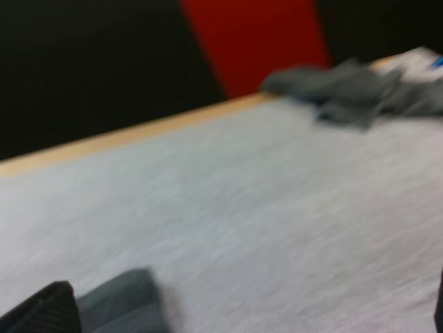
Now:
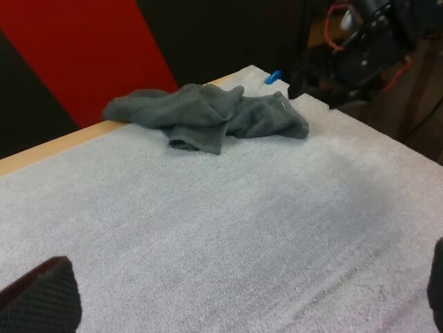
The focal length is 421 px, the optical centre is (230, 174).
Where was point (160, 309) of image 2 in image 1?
[289, 261]
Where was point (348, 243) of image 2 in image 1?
out of view
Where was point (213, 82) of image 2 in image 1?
[374, 62]
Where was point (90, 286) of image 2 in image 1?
[230, 229]
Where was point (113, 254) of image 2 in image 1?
[253, 206]
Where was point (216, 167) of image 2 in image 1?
[363, 143]
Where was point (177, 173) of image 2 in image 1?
[322, 144]
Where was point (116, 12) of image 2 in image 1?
out of view
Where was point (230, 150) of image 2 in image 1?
[380, 127]
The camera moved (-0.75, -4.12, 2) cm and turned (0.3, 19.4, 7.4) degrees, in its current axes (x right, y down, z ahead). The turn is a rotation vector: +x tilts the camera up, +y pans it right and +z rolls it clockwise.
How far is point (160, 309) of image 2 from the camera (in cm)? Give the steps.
Same point in image 1: (289, 261)
Lens distortion: small
Corrected for the turn = (289, 261) rotated by (-0.3, -19.4, -7.4) degrees = (156, 265)
Shift in y = 265 - 309 = -44 px
Pixels from centre = 265 - 174 = 91 px
Depth = (focal length * move down - pixels from centre * move ahead) / shift = (421 * (-4.12) - 91 * 2) / (-44) = (-1734.52 - 182) / (-44) = -1916.52 / (-44) = 43.6 cm
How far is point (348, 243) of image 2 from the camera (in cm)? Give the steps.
Same point in image 1: out of view, so can't triangulate
Depth ≈ 52.1 cm
